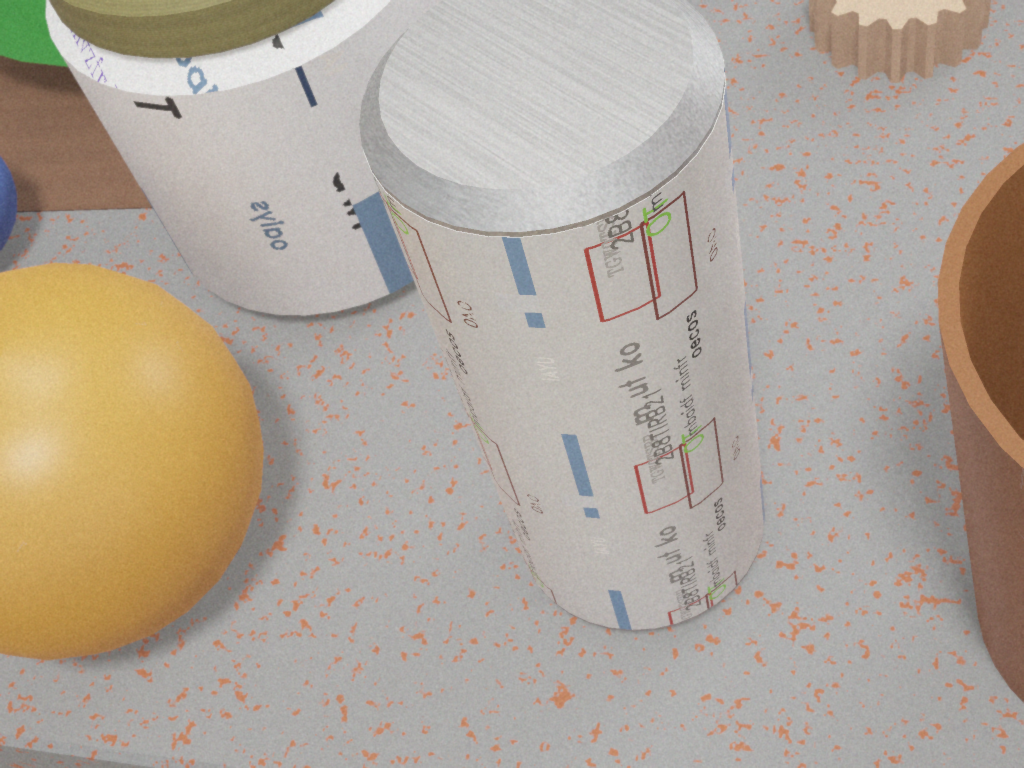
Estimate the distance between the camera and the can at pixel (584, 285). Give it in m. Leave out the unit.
0.196

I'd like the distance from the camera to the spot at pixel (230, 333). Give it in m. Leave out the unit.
0.360

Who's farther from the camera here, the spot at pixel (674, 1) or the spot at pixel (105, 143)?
spot at pixel (105, 143)

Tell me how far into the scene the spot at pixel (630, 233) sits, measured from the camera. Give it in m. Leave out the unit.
0.190

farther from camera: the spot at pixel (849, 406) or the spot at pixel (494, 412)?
spot at pixel (849, 406)

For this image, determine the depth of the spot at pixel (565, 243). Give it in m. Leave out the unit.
0.189

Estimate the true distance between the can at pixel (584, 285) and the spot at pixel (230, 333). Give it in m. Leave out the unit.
0.184

